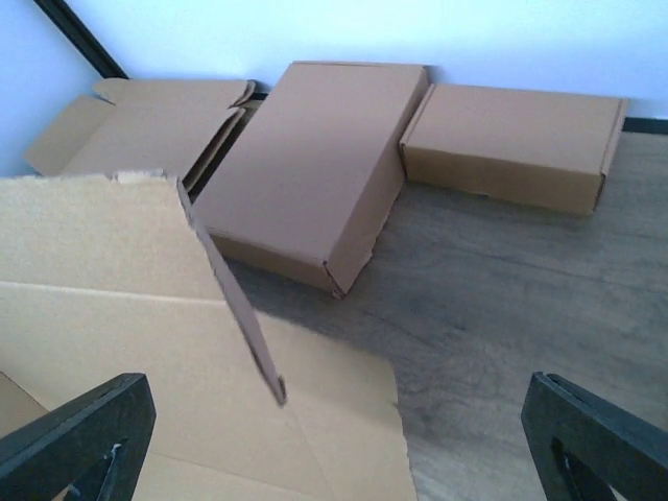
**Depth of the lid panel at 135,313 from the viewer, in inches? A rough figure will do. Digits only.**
7

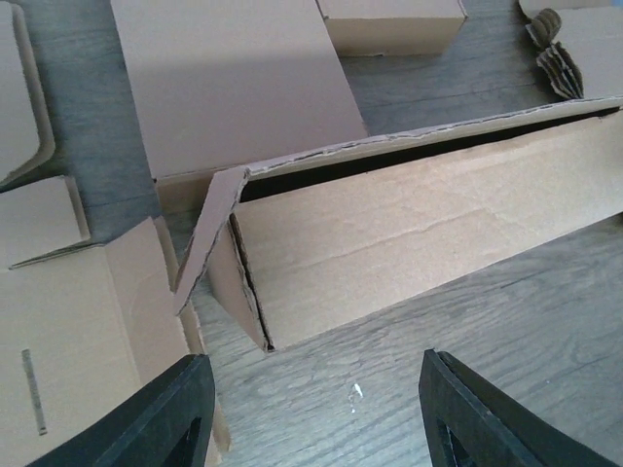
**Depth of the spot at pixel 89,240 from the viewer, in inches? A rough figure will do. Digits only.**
12

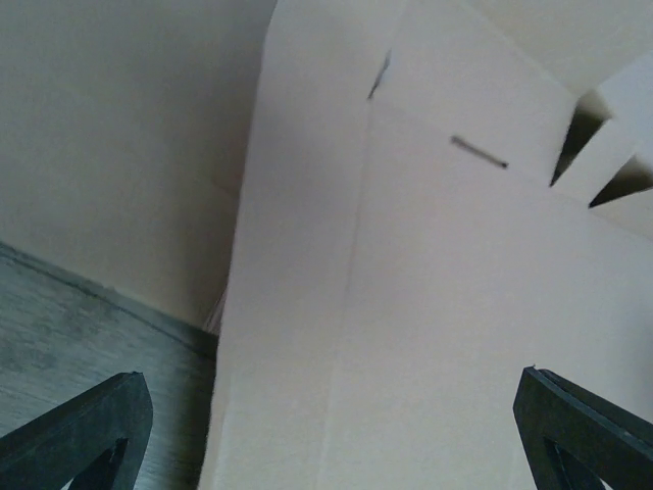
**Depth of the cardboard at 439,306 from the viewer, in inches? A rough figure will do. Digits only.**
10

